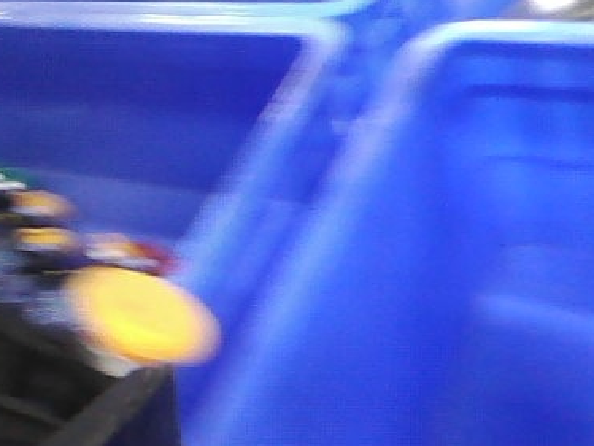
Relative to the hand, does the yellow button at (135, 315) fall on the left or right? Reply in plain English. Measured against the claw, the yellow button at (135, 315) lies left.
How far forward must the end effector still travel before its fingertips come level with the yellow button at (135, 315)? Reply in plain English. Measured along the approach axis, the fingertips are short of the yellow button at (135, 315) by 9.5 centimeters.
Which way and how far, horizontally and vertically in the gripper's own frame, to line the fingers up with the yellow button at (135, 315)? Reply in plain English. The alignment correction needed for the yellow button at (135, 315) in the gripper's own frame is 7.0 centimeters left and 3.5 centimeters down.
